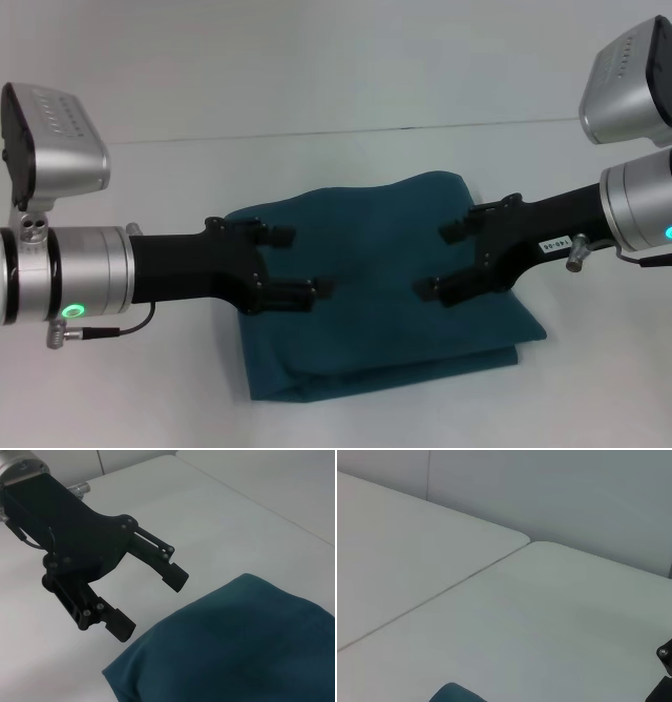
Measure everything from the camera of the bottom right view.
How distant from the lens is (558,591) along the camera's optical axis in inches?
27.18

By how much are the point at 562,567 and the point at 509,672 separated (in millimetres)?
259

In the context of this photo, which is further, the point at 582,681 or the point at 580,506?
the point at 580,506

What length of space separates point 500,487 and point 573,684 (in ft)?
1.36

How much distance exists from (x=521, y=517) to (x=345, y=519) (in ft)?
0.78

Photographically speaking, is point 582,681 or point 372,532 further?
point 372,532

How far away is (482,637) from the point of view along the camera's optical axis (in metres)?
0.57

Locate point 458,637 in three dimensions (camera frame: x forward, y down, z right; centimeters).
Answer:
(56.5, 5.7, -4.2)

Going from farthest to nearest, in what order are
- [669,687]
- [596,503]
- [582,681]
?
1. [596,503]
2. [582,681]
3. [669,687]

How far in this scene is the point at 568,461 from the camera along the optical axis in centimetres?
80.7

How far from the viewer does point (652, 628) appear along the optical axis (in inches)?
25.10

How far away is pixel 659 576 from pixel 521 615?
239 mm

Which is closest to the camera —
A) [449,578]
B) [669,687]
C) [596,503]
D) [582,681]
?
[669,687]

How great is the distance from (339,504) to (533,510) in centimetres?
26.3

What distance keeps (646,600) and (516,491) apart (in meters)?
0.26

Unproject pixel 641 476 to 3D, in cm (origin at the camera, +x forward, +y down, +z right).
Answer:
(76.8, -12.6, 17.3)

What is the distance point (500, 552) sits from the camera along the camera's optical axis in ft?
2.53

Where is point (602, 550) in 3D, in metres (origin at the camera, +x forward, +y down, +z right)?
(0.822, -0.034, 0.132)

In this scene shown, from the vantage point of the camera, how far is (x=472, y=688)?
1.619ft

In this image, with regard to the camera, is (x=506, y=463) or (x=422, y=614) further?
(x=506, y=463)

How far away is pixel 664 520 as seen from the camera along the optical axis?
2.538 ft

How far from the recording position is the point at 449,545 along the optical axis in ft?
2.52

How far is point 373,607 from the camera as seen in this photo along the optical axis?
0.59m
